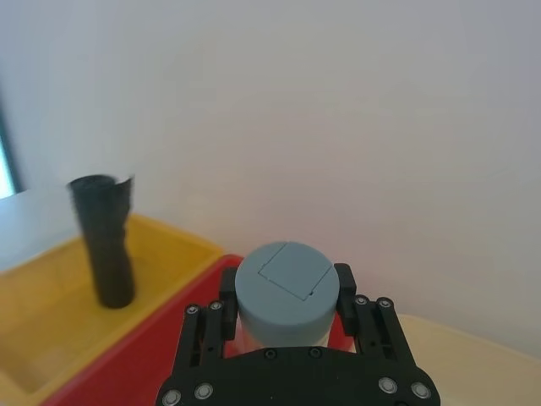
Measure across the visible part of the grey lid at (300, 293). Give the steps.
True size ≈ 4.6 cm
Edges: (237, 295), (338, 293)
Size in pixels = sqrt((338 - 237)^2 + (295 - 293)^2) = 101 px
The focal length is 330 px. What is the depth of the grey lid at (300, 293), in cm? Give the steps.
Distance from the camera = focal length * true size / size in pixels = 330 * 4.6 / 101 = 15.0 cm
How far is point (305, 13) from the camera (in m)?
0.32
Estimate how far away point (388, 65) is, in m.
0.30
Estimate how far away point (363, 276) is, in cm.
39.3
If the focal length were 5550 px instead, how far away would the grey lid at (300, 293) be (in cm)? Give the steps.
Distance from the camera = focal length * true size / size in pixels = 5550 * 4.6 / 101 = 252.8 cm
